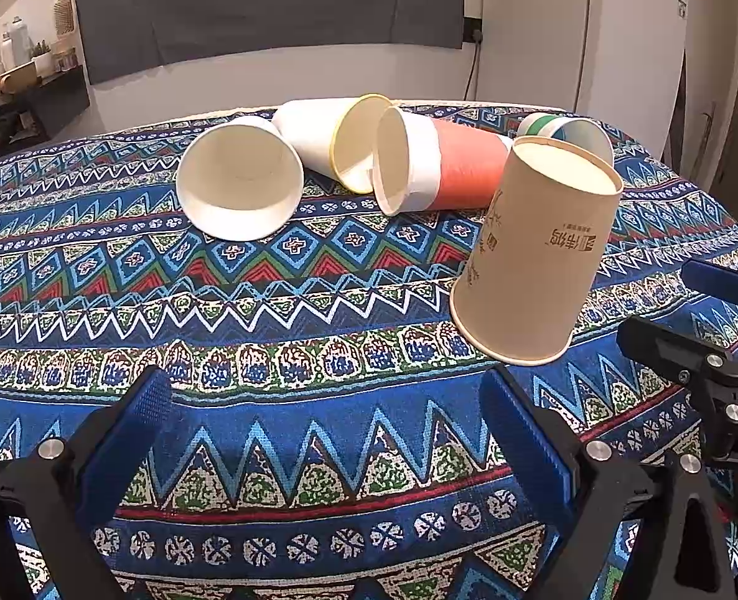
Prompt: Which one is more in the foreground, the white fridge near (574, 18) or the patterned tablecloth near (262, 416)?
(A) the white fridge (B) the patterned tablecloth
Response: B

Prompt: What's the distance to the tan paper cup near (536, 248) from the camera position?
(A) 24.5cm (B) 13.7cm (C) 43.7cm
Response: B

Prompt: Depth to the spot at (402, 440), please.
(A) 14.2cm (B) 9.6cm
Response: A

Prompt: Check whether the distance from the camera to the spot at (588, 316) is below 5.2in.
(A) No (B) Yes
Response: A

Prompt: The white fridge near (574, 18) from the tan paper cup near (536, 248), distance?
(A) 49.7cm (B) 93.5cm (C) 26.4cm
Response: B

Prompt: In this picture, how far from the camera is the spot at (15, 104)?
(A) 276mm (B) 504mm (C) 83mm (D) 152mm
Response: B

